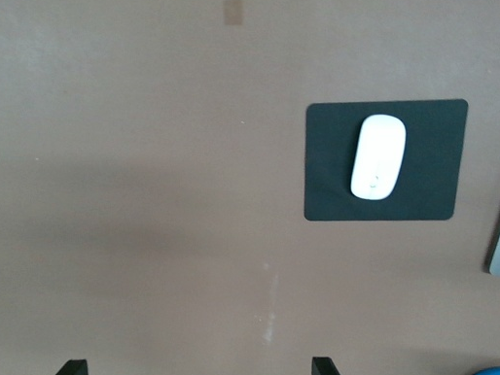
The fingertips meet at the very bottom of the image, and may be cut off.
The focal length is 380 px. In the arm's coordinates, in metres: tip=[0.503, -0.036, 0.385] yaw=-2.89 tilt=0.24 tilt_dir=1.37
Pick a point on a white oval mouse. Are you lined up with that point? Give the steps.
White oval mouse: at (379, 155)
Going straight down, the gripper lands at: (246, 184)
Error right in the image ~ 0.177 m
Error up in the image ~ 0.041 m
Image right, in the arm's axes = (cos(yaw), sin(yaw)) = (cos(-2.89), sin(-2.89)) = (-0.969, -0.249)
Image up, in the arm's axes = (-sin(yaw), cos(yaw)) = (0.249, -0.969)
Move = error right * image right + error up * image up = 0.177 * (-0.969, -0.249) + 0.041 * (0.249, -0.969) = (-0.161, -0.084) m
New position = tip + move = (0.503, -0.036) + (-0.161, -0.084) = (0.342, -0.120) m
Distance to move = sqrt((-0.161)**2 + (-0.084)**2) = 0.182 m
Lined up (within 0.02 m)? 0.182 >= 0.02, so no
